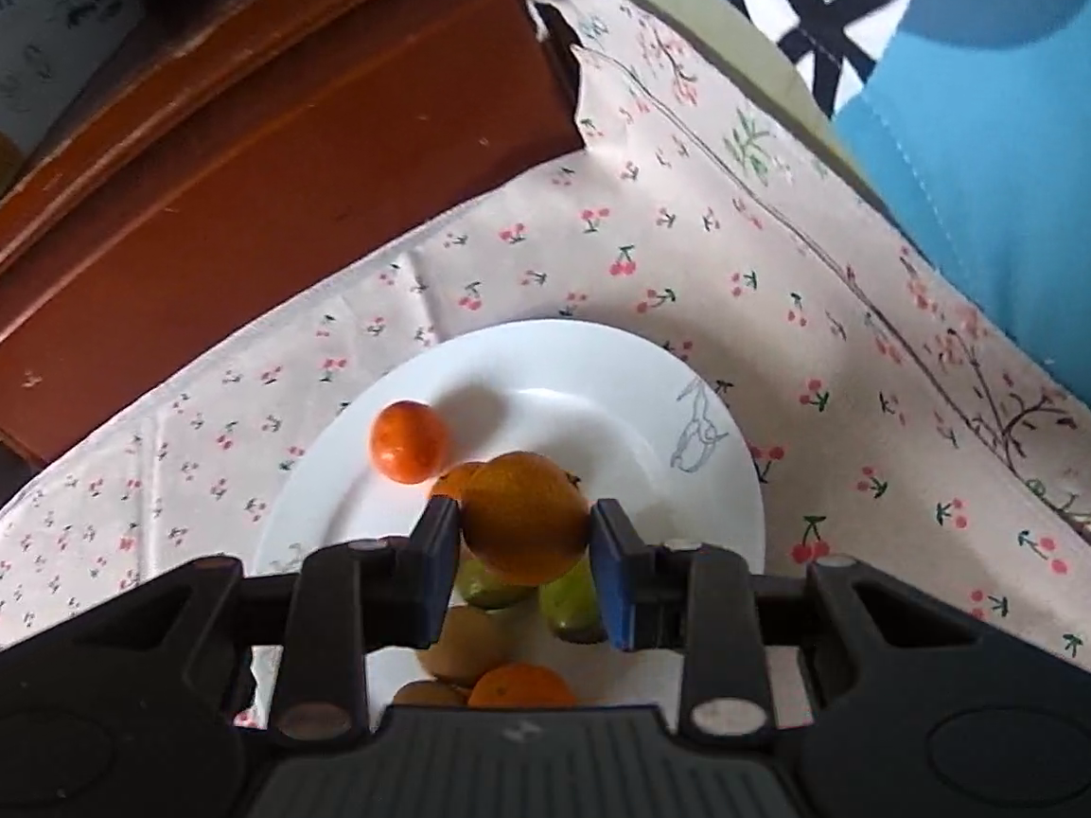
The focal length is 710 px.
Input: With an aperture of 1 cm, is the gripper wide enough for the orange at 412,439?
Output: no
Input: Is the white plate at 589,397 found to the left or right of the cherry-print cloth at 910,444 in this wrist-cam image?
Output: left
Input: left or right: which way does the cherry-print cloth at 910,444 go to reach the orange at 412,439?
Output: left
